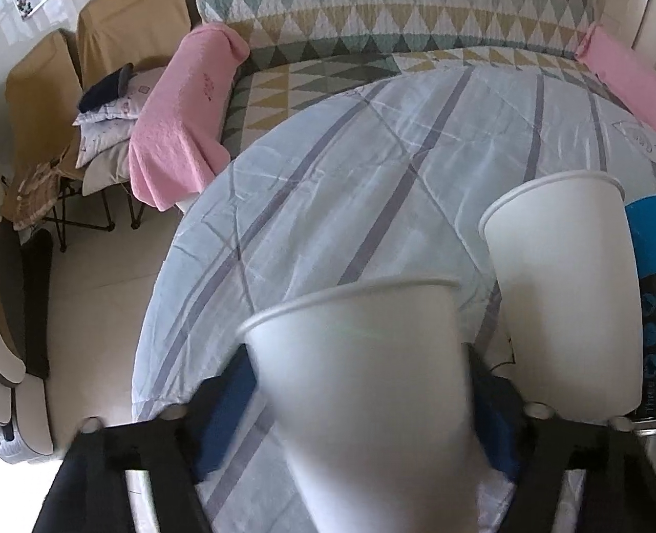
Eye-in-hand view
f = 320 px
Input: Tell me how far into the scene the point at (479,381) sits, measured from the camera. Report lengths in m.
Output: about 0.088 m
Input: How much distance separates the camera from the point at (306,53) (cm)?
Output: about 86.2 cm
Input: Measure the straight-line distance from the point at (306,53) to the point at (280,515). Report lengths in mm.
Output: about 1105 mm
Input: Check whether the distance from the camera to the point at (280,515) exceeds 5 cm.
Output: yes
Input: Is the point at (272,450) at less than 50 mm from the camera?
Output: no
